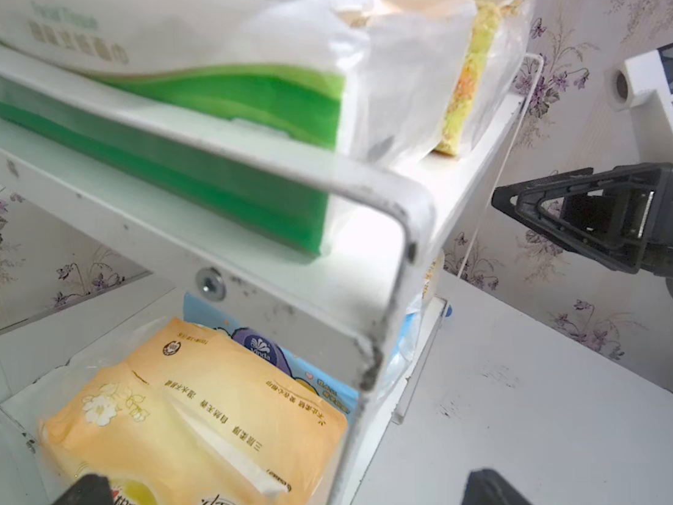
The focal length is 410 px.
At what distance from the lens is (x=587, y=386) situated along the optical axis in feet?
1.936

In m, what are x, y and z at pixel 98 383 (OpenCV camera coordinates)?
(-0.130, 0.067, 0.210)

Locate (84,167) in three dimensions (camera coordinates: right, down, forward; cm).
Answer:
(-6.8, -2.1, 10.4)

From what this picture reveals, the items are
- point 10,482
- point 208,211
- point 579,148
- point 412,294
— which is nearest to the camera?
point 412,294

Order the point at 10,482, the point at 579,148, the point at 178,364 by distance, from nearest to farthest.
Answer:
the point at 178,364 < the point at 10,482 < the point at 579,148

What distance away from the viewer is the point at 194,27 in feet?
0.253

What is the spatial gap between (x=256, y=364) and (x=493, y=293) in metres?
0.678

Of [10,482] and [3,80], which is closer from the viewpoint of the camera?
[3,80]

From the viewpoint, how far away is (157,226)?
90 millimetres

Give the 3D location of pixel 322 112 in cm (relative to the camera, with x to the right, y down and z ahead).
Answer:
(-0.3, -2.4, 7.4)

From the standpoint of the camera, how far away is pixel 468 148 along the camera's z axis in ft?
0.591

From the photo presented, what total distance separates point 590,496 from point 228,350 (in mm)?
430

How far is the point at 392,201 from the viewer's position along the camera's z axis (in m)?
0.063

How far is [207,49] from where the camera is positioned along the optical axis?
0.254 feet

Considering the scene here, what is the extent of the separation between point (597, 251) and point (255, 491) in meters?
0.280

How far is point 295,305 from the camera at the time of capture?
7.9cm

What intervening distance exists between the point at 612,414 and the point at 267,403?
20.79 inches

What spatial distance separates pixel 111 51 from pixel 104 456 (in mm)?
171

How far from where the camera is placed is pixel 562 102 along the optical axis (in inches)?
26.26

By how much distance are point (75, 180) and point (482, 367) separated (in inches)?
22.54

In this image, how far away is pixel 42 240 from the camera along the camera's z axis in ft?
1.595

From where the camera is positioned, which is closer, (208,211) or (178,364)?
(208,211)

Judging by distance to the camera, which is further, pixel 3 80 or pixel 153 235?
pixel 3 80
